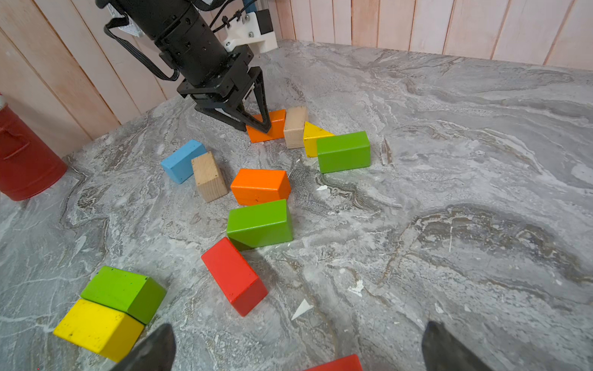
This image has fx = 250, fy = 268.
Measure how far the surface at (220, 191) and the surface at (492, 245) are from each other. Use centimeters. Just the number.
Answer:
28.5
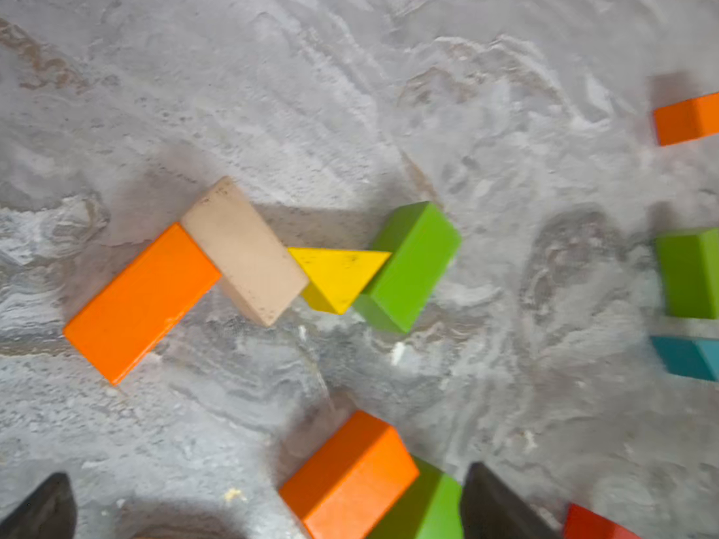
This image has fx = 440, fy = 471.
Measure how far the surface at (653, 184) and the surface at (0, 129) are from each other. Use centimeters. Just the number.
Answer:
44.6
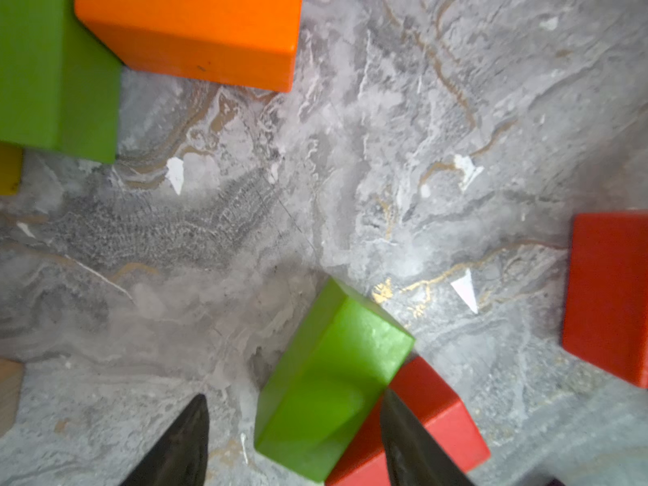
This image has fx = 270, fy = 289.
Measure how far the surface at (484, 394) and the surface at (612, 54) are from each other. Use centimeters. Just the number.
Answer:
14.3
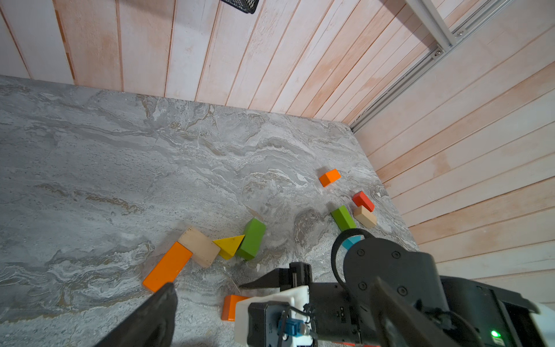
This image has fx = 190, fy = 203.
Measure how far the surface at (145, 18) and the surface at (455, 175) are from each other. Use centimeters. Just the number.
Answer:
89.2
